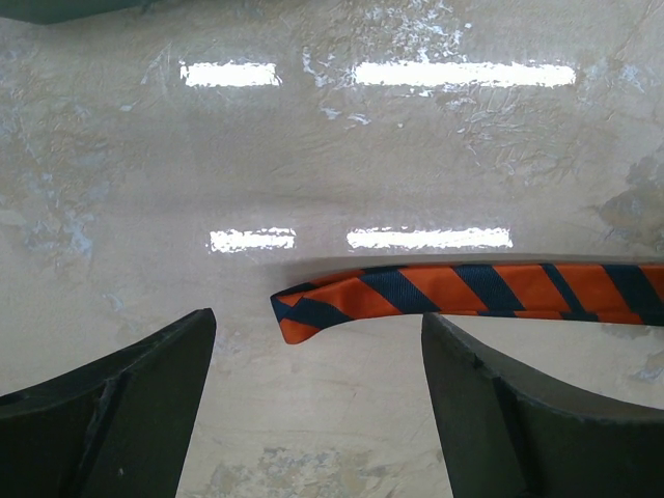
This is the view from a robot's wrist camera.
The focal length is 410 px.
From where this photo was taken, how far away is the point at (x=632, y=219)? [millimetres] No need to be exact. Leave out the unit. 257
From where this photo was taken, how far away is the point at (x=177, y=100)? [millimetres] No need to be exact. Leave out the unit. 225
From where this photo was taken, how far away is the point at (x=256, y=101)? [millimetres] No need to be exact. Leave out the unit. 226
From where this photo was taken, how far away is the point at (x=564, y=38)? [millimetres] No need to be exact. Leave out the unit. 221
From where this photo was taken, how far away is the point at (x=486, y=405)? [millimetres] No need to be exact. Leave out the unit. 86
